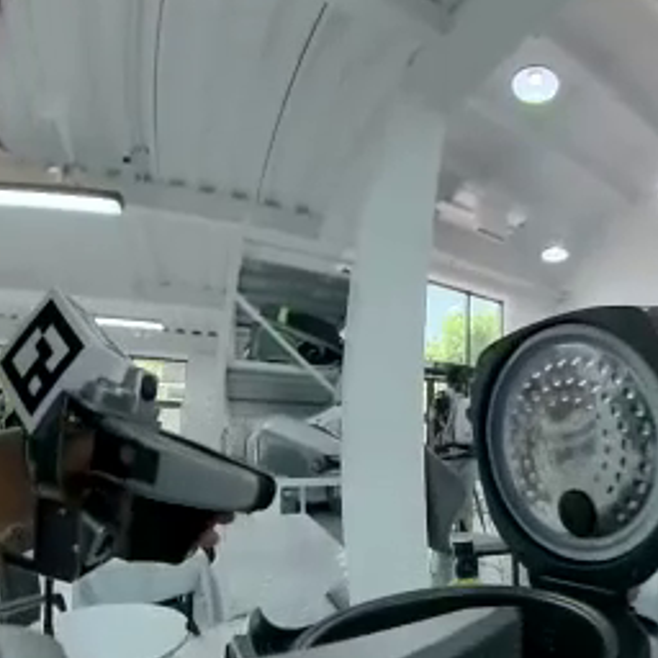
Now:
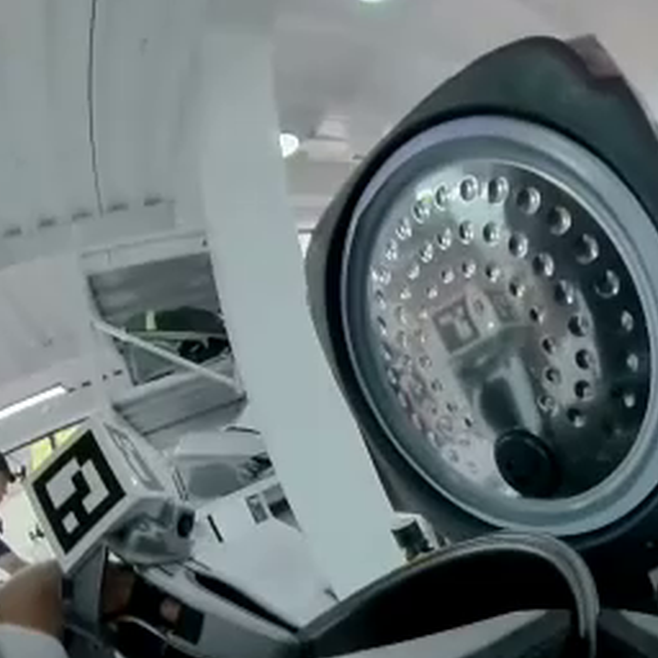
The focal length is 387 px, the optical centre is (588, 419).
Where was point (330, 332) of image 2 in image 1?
[480, 401]
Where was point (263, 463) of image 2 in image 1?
[332, 464]
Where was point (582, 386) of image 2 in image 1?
[619, 475]
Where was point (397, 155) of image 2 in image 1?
[556, 326]
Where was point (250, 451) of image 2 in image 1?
[325, 449]
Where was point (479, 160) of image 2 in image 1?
[599, 349]
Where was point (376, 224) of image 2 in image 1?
[532, 355]
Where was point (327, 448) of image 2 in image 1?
[394, 471]
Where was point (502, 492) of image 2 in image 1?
[554, 526]
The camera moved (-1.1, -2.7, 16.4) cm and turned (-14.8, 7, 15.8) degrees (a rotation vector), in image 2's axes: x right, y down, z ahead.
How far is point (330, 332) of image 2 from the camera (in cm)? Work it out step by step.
In image 1: (480, 401)
Lens distortion: too large to triangulate
Depth ≈ 24.1 cm
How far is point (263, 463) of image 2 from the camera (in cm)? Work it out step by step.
In image 1: (332, 464)
Lens distortion: too large to triangulate
Depth ≈ 109.5 cm
